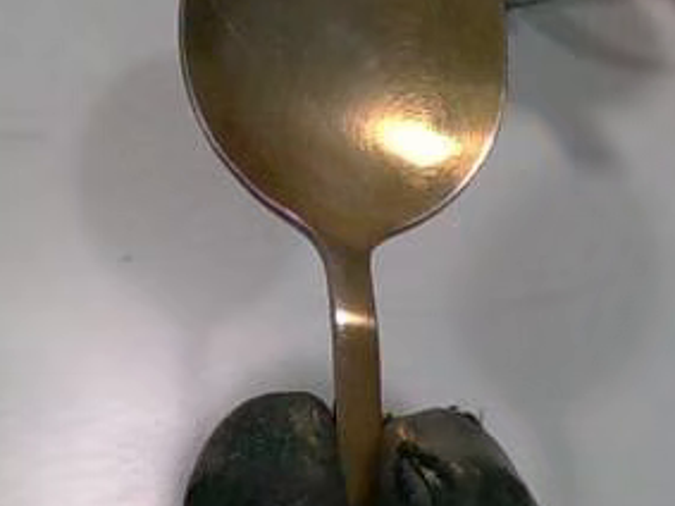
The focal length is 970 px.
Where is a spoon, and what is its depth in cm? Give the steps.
Location: (342, 53)
Opposite edges: (244, 185), (505, 80)
Size in pixels = sqrt((505 - 244)^2 + (185 - 80)^2) = 281 px
Real size ≈ 3.5 cm
Depth = focal length * real size / size in pixels = 970 * 3.5 / 281 = 12.1 cm
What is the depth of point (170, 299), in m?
0.19
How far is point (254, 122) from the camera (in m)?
0.11
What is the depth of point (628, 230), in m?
0.22
